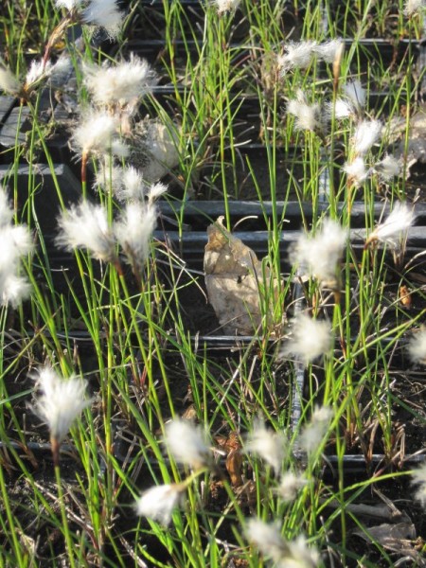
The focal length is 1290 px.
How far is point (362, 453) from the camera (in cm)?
59.2
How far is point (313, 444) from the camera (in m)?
0.457
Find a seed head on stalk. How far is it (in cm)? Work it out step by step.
Position in the image: (59, 405)
Edges: (58, 465), (60, 377)
Size in pixels = sqrt((60 - 58)^2 + (465 - 377)^2) = 88 px
Real size ≈ 3.0 cm
Depth = focal length * real size / size in pixels = 1290 * 3.0 / 88 = 44.0 cm
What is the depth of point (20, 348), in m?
0.655
